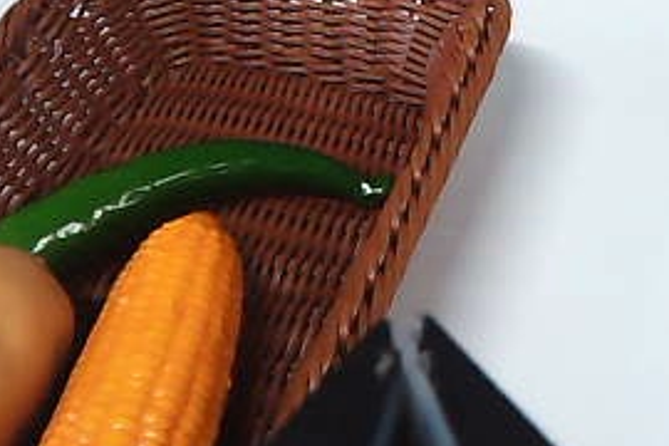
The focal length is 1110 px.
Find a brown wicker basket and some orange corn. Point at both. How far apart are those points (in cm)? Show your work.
Brown wicker basket: pixel (164, 35), depth ~ 49.5 cm
Orange corn: pixel (130, 434), depth ~ 31.6 cm
Difference in the image plane ~ 13.2 cm
Depth difference = 49.5 - 31.6 = 17.9 cm
Total distance = sqrt(difference in the image plane**2 + depth difference**2) = sqrt(13.2**2 + 17.9**2) = 22.2 cm
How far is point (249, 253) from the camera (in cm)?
41.8
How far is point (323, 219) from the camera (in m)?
0.43
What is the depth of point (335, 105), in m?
0.47
